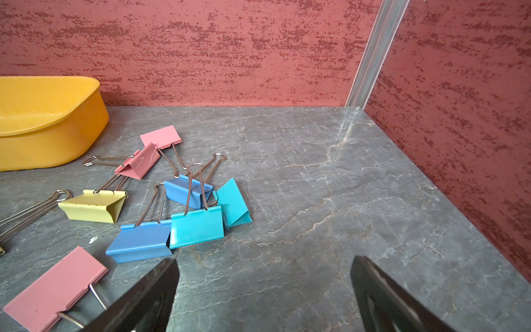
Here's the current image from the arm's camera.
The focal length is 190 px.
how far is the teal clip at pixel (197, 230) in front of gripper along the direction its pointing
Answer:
~7.9 centimetres
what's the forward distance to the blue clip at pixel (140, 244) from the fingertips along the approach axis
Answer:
~6.4 centimetres
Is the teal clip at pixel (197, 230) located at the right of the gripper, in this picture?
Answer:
No
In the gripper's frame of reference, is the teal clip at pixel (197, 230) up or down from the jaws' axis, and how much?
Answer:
Down: 5.4 centimetres
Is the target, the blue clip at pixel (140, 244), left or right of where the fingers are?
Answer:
Left
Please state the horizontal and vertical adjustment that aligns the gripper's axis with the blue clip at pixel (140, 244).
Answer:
Left: 11.7 centimetres, then down: 5.6 centimetres
